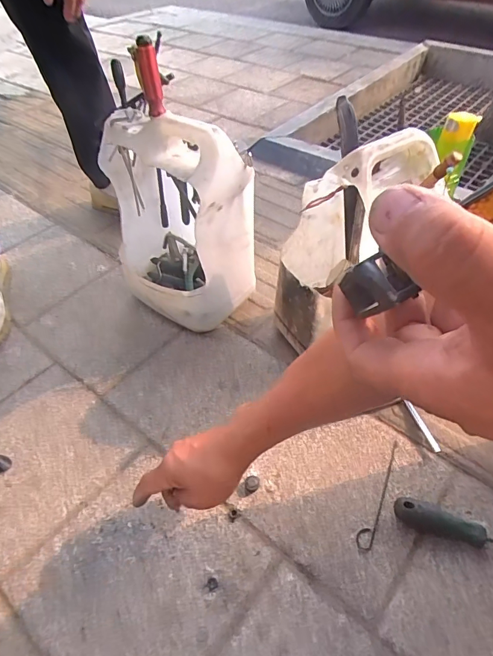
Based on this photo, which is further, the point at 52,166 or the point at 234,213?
the point at 52,166

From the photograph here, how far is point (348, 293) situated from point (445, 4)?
2806mm

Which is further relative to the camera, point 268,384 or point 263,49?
point 263,49

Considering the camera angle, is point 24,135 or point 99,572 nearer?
point 99,572

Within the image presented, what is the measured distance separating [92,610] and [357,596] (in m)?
0.314

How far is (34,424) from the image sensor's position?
0.668m

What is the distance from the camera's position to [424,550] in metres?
0.531

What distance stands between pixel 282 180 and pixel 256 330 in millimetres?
550

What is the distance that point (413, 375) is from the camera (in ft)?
0.591

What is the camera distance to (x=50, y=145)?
51.58 inches

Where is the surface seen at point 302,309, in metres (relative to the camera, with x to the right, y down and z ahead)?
(0.087, -0.028, 0.650)

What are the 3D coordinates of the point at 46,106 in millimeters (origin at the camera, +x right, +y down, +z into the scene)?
(-684, -760, 1449)

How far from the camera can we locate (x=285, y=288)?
67.9 centimetres

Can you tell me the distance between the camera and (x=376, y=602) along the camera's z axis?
1.640ft

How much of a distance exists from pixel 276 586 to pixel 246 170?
56.1cm

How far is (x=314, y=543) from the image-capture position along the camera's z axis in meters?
0.543

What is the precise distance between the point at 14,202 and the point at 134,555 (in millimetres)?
941

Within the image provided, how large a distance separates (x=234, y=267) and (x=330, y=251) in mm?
182

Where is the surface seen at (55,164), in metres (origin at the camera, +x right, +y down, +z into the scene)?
(-0.546, -0.468, 1.212)

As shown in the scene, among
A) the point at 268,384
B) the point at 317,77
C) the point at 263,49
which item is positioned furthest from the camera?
the point at 263,49

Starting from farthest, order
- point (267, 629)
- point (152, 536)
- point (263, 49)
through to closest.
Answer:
point (263, 49) → point (152, 536) → point (267, 629)

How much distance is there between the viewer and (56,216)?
1.046 metres

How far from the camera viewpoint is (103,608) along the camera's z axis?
1.644ft
